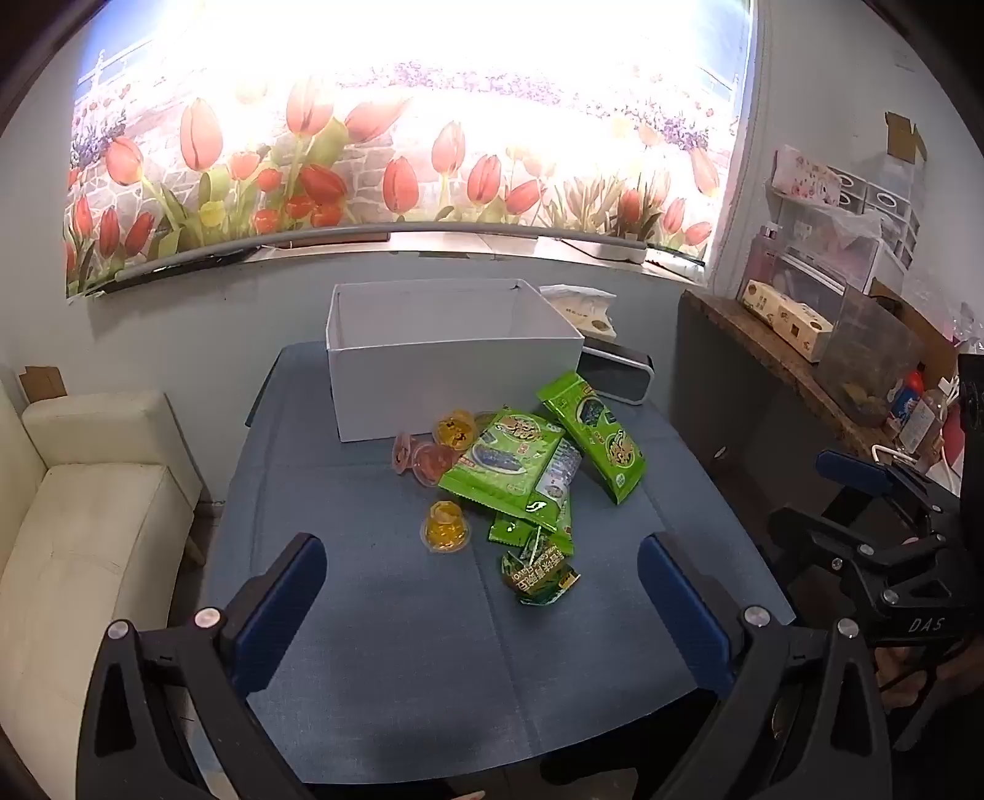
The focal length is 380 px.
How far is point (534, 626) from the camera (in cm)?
27.5
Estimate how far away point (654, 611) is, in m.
0.29
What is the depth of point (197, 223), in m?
0.43
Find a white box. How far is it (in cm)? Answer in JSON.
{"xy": [415, 351], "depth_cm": 36.8}
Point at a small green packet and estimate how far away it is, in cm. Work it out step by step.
Position in the image: (592, 426)
Endpoints: (557, 379), (634, 485)
Span in the image = sqrt((634 - 557)^2 + (485 - 379)^2) = 131 px
Real span ≈ 14.9 cm
Distance = focal length * real span / span in the image = 380 * 14.9 / 131 = 43.2 cm
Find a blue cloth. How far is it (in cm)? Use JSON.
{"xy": [415, 671], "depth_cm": 23.5}
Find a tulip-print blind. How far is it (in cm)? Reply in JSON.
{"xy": [408, 117], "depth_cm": 44.4}
